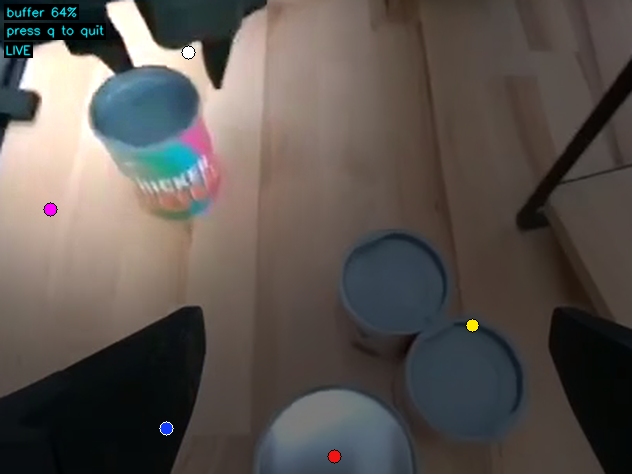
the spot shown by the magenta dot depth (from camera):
14 inches
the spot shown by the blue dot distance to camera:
3 inches
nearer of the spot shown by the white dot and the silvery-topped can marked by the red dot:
the silvery-topped can marked by the red dot
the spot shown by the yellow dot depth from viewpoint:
11 inches
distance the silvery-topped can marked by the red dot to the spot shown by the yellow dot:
4 inches
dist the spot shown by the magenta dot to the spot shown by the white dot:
7 inches
